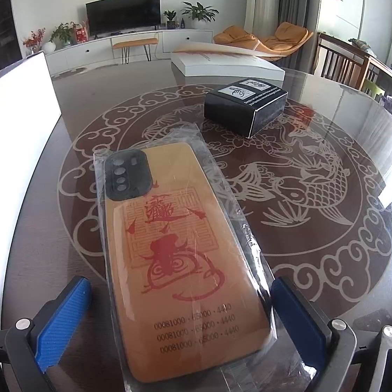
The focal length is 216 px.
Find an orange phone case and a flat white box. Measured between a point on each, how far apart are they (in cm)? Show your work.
Orange phone case: pixel (181, 255), depth ~ 10.6 cm
Flat white box: pixel (227, 64), depth ~ 30.2 cm
Gap in the image plane ~ 29.9 cm
Depth gap = 30.2 - 10.6 = 19.6 cm
Distance = sqrt(gap in the image plane**2 + depth gap**2) = sqrt(29.9**2 + 19.6**2) = 35.8 cm
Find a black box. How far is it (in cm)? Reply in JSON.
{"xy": [246, 106], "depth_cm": 17.4}
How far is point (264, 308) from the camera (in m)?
0.091
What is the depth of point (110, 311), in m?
0.107
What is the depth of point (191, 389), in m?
0.075
